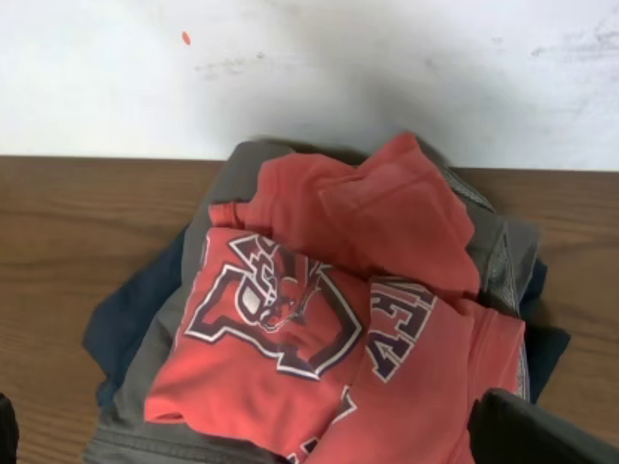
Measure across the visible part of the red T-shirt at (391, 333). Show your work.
Physical size ≈ 19.5 cm
Opposite edges: (202, 269), (514, 375)
Size in pixels = √((514 − 202)² + (375 − 269)²) = 330 px
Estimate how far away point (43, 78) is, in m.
0.448
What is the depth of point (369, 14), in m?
0.318
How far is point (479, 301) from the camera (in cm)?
28.5
